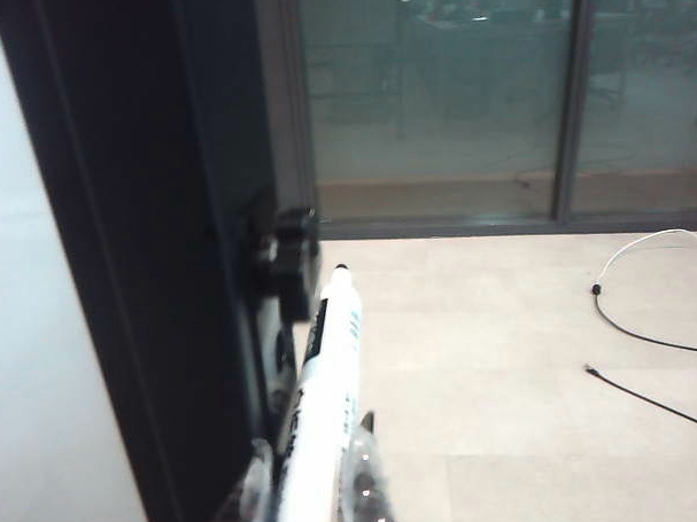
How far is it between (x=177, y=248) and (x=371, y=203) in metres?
2.136

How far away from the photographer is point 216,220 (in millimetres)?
79

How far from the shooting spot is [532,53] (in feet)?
6.224

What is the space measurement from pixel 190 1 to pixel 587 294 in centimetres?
189.6

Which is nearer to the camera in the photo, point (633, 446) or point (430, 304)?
point (633, 446)

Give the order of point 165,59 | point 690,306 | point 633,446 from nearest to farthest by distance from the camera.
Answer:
point 165,59, point 633,446, point 690,306

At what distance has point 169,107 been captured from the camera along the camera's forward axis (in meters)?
0.071

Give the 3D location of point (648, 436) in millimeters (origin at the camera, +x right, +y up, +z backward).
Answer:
(682, -400, -1184)

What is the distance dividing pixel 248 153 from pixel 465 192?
2.143m

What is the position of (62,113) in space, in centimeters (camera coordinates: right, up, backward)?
(-4.0, 2.1, -7.5)

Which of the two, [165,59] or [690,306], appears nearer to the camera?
[165,59]

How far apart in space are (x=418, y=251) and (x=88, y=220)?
208.8cm

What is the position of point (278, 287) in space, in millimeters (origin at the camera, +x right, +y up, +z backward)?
(-12, -5, -90)

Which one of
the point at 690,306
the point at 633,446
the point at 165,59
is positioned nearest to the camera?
the point at 165,59

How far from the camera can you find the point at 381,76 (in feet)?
6.430

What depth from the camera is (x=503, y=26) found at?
1.863 meters

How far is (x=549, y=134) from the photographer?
203.0 cm

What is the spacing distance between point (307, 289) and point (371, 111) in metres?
2.021

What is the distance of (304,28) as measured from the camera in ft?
6.242

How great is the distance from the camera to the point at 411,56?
1.924m

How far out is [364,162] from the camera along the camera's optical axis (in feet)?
6.954

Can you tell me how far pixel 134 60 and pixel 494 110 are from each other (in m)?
2.090
